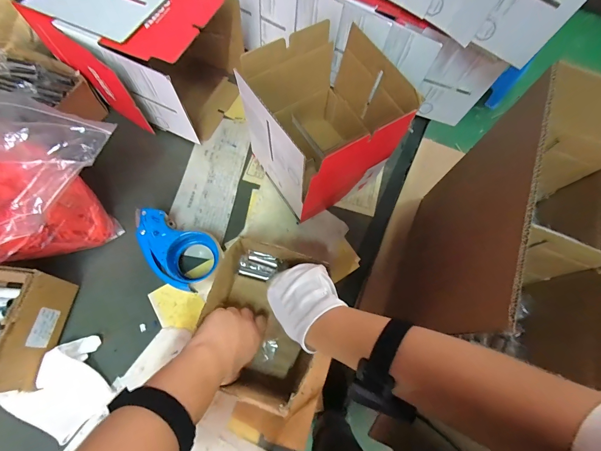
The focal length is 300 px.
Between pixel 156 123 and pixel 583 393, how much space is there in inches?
26.47

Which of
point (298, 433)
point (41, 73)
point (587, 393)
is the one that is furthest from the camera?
point (41, 73)

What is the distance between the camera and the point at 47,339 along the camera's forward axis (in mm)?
417

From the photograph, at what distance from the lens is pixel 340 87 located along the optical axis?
53.3 cm

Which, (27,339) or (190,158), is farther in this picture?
(190,158)

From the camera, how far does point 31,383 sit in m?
0.397

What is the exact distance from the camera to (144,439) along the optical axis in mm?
215

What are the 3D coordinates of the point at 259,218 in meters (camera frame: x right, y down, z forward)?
(-0.074, -0.013, 0.539)

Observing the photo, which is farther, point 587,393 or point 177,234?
point 177,234

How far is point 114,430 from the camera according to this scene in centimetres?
21.5

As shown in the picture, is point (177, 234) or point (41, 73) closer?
point (177, 234)

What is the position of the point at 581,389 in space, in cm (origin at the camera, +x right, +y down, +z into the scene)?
(19.9, 11.7, 21.1)

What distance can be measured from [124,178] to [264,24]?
1.329 ft

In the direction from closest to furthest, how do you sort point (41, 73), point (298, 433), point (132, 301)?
point (298, 433) → point (132, 301) → point (41, 73)

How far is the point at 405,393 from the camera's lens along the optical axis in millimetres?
263

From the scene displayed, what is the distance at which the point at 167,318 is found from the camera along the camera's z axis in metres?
0.470

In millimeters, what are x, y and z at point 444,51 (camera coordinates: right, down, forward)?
(247, -297, 508)

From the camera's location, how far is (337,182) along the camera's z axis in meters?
0.522

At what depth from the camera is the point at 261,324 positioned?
0.430 meters

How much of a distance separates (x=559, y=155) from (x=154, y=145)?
72.5 centimetres

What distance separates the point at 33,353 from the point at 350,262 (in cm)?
47.1

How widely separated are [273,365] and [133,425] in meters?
0.252

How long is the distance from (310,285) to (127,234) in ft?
1.147
